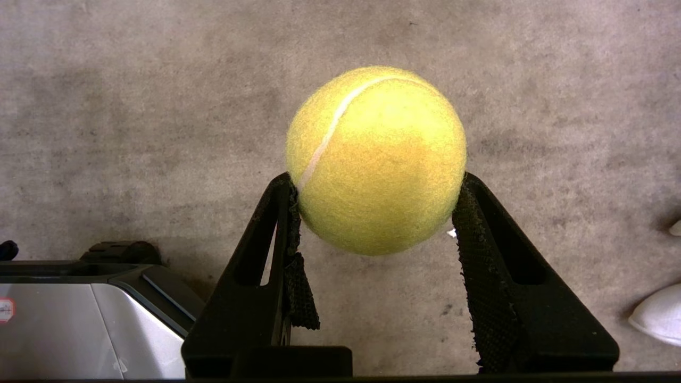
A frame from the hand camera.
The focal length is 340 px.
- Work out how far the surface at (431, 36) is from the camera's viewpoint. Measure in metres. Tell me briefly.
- Around 0.551 meters.
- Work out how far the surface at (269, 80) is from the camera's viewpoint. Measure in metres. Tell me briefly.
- Around 0.552 meters.
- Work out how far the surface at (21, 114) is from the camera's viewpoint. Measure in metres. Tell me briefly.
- Around 0.548 meters.
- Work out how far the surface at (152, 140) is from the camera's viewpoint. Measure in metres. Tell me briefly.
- Around 0.552 meters.
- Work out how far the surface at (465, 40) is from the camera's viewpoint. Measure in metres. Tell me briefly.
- Around 0.550 meters.
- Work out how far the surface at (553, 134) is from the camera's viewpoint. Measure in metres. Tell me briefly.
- Around 0.555 meters.
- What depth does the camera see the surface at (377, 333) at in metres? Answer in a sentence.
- The depth is 0.555 meters.
